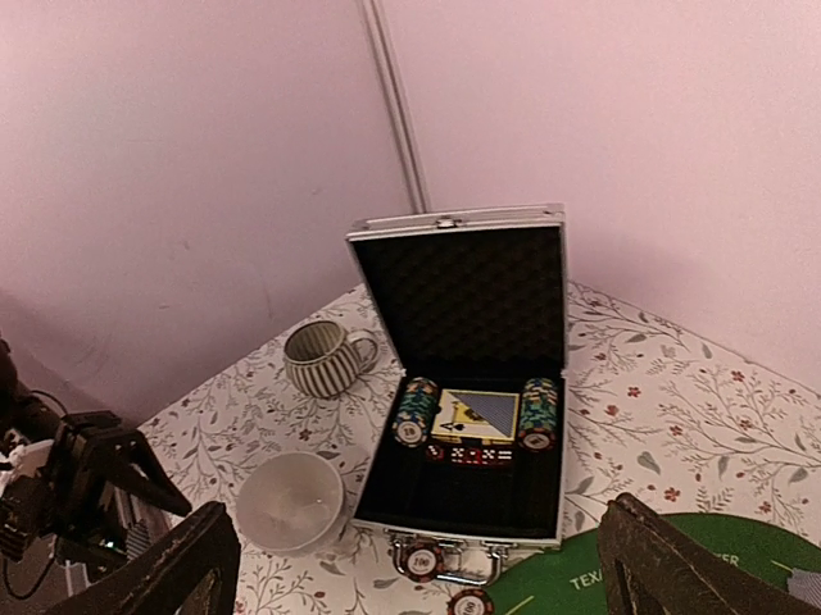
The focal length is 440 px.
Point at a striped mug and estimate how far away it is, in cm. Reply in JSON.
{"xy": [326, 358], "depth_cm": 53.6}
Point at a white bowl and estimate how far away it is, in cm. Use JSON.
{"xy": [291, 499], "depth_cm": 43.4}
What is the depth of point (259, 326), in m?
0.775
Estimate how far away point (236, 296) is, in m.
0.728
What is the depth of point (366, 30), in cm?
67.3
